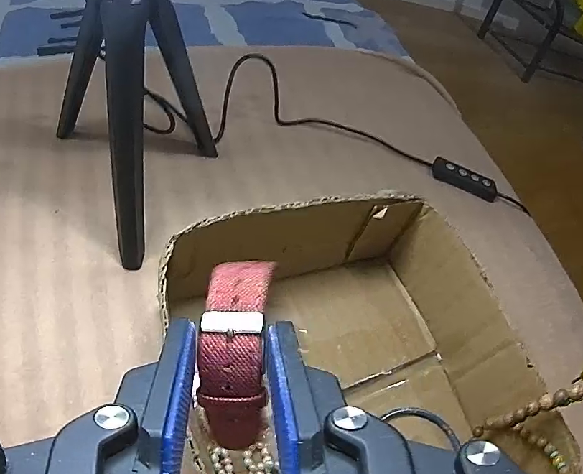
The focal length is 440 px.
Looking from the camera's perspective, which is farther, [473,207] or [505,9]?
[505,9]

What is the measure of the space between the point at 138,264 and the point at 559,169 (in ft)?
4.27

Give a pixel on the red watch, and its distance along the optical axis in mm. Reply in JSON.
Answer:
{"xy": [235, 342], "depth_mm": 114}

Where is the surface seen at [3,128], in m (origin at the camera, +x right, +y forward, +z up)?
(-0.222, 0.285, 0.085)

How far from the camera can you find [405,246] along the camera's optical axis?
0.920 ft

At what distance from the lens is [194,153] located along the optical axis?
1.058ft

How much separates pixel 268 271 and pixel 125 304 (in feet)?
0.46

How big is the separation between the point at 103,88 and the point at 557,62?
2.15m

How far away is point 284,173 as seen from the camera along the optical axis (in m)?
0.33

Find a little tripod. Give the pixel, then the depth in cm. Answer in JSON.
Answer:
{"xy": [124, 70], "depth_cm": 19.6}

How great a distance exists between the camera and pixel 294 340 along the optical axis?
112 millimetres

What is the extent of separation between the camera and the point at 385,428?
0.259ft

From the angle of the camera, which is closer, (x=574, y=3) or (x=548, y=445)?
(x=548, y=445)

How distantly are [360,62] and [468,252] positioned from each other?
1.039 ft

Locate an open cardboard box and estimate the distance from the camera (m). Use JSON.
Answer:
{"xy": [478, 299], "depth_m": 0.237}

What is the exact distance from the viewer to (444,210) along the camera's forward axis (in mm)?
360

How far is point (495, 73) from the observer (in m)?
1.43

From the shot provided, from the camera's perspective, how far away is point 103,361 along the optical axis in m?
0.21

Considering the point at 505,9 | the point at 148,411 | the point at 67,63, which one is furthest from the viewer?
the point at 505,9

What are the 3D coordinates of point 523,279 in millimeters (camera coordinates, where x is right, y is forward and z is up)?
(198, 337, -37)
